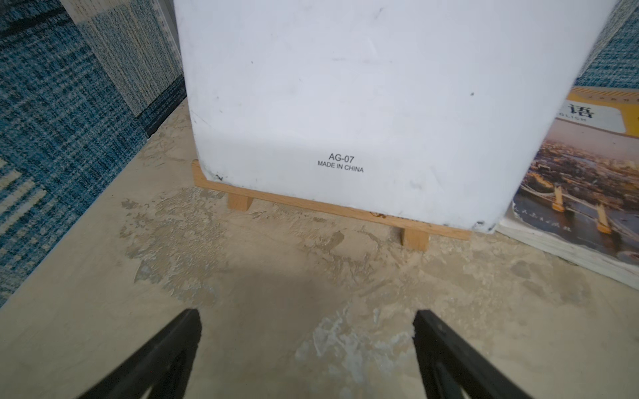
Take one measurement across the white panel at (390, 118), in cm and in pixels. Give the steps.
Actual size ≈ 17.5 cm
Opposite edges: (190, 118), (554, 118)
Apparent size = 554 − 190 = 364 px
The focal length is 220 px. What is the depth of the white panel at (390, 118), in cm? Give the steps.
Depth = focal length × actual size / apparent size = 220 × 17.5 / 364 = 10.6 cm
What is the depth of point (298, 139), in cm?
12.2
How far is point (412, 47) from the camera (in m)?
0.094
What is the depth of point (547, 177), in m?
0.200
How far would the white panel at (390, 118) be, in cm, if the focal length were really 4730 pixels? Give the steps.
Depth = focal length × actual size / apparent size = 4730 × 17.5 / 364 = 227.4 cm
